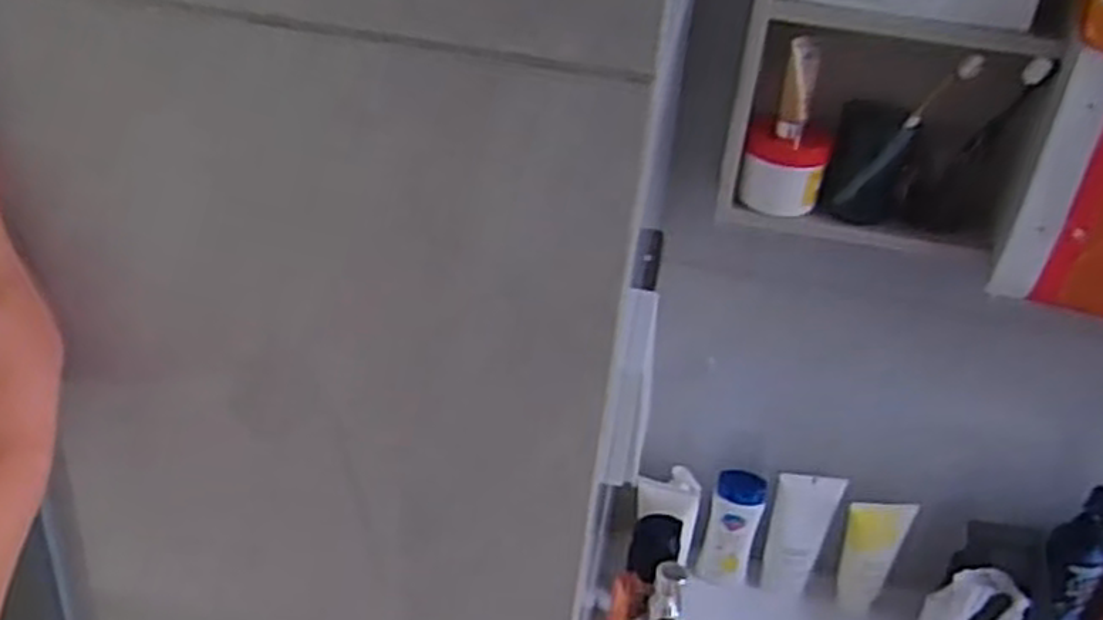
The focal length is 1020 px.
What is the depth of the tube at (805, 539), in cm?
127.5
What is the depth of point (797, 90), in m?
0.909
